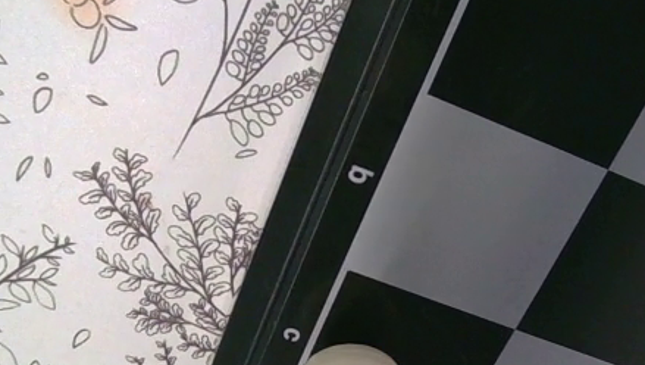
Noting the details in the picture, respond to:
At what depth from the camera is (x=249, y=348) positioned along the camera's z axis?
11.1 centimetres

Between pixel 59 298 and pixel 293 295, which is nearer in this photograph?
pixel 293 295

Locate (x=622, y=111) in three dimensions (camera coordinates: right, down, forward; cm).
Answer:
(4.6, -1.1, 9.5)

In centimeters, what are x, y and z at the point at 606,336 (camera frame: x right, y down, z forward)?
(5.0, 2.7, 10.8)

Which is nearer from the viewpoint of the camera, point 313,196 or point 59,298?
point 313,196

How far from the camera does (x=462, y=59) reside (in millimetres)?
93

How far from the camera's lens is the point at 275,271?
106 mm

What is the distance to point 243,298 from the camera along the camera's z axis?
0.109 meters

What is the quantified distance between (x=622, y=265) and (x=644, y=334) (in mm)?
15

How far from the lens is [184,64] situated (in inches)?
4.42

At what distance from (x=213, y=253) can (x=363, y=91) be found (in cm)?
4.8

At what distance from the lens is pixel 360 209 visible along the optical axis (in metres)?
0.102

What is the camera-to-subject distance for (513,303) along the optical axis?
0.106 meters

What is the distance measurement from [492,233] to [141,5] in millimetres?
70

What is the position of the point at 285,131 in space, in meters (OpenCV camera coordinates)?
(-0.006, -0.009, 0.115)

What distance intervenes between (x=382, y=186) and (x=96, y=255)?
6.1cm

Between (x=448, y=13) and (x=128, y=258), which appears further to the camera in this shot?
(x=128, y=258)

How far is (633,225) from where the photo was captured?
0.331ft

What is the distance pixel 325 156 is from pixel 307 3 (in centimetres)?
2.8

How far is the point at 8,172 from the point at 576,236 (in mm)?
103

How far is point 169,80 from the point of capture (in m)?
0.113
